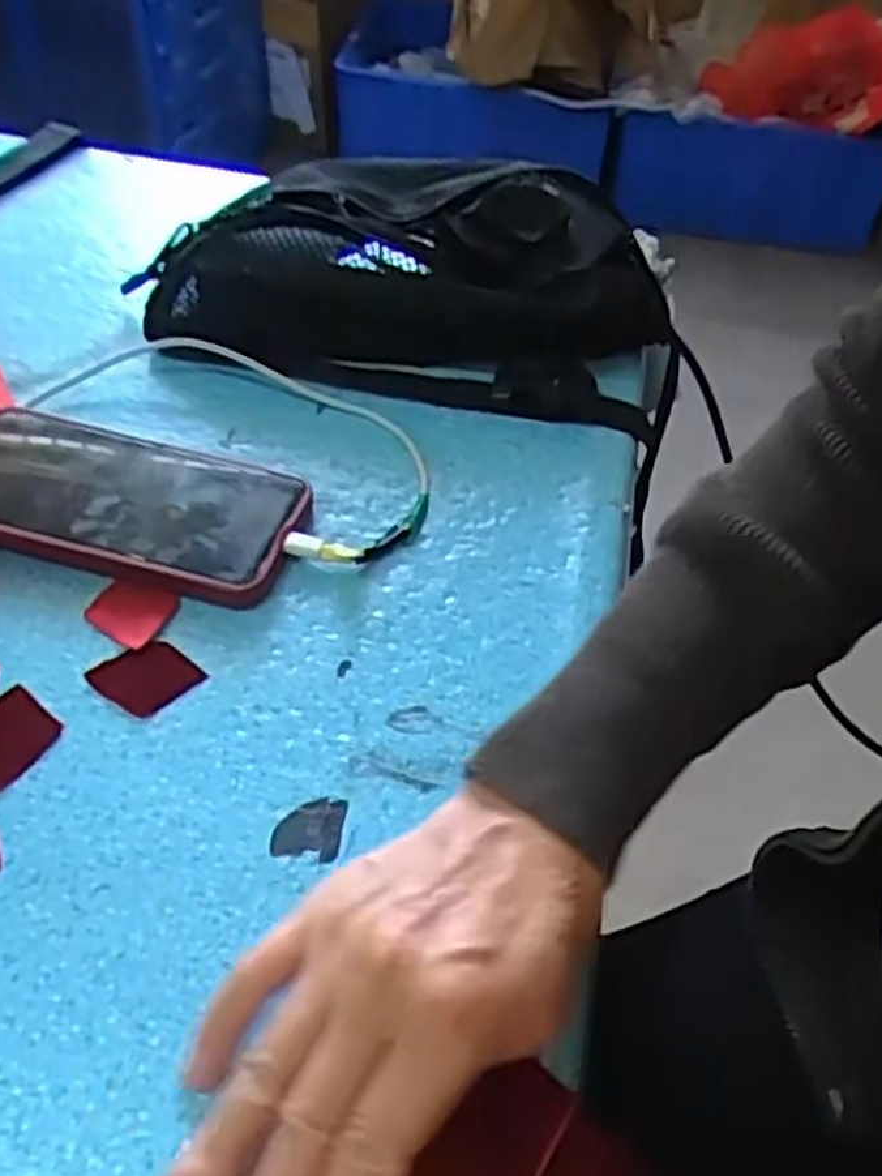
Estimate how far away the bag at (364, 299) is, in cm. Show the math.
Edge pixels: (163, 244), (671, 334)
Real size ≈ 28.4 cm
Size in the image = sqrt((671 - 163)^2 + (334 - 244)^2) = 516 px
Focal length ≈ 1010 px
Depth = focal length * real size / size in the image = 1010 * 28.4 / 516 = 55.6 cm
